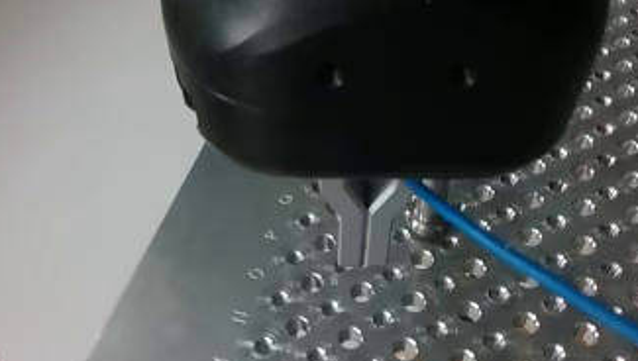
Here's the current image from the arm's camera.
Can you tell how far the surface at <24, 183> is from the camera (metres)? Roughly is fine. 0.28 metres
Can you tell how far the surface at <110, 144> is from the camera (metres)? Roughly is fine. 0.30 metres
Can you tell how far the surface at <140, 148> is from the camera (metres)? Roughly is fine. 0.30 metres
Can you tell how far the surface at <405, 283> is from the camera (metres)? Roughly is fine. 0.23 metres
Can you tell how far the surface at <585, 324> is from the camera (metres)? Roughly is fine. 0.21 metres
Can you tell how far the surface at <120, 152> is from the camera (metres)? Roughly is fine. 0.29 metres
